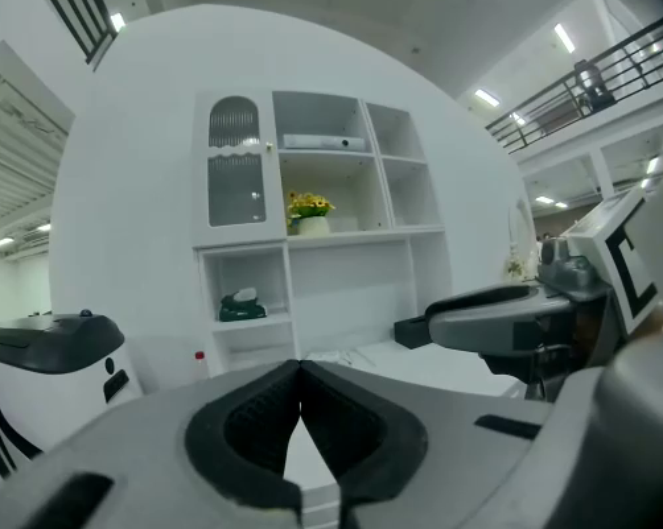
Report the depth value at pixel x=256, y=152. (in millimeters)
Around 589 mm.
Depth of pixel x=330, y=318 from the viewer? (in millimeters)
Around 900 mm.
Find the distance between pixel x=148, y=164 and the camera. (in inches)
Around 26.4 in.
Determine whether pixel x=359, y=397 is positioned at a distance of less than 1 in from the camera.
No.
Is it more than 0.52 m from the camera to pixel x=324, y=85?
Yes.
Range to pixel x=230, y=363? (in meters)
Around 0.704 m.
